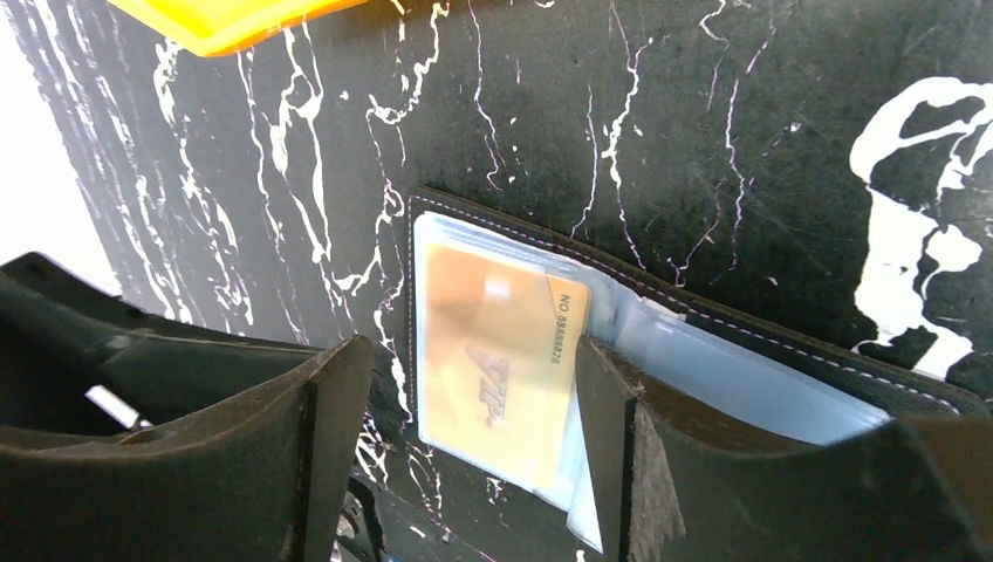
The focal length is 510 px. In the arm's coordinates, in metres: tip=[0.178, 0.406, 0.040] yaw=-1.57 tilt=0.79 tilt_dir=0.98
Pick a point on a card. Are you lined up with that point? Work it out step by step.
Card: pixel (468, 351)
Going straight down, the gripper lands at: (501, 326)
Gap right in the picture ≈ -0.013 m
Gap up in the picture ≈ -0.015 m
Picture right, in the arm's axes = (cos(yaw), sin(yaw)) = (cos(-1.57), sin(-1.57)) = (0.001, -1.000)
Picture up, in the arm's axes = (-sin(yaw), cos(yaw)) = (1.000, 0.001)
Move = gap right · picture right + gap up · picture up = -0.013 · (0.001, -1.000) + (-0.015) · (1.000, 0.001) = (-0.015, 0.013) m
Target = tip + move = (0.178, 0.406) + (-0.015, 0.013) = (0.163, 0.419) m
Distance to move = √((-0.015)² + 0.013²) = 0.01985 m
Lined up (within 0.02 m)? 0.01985 < 0.02, so yes
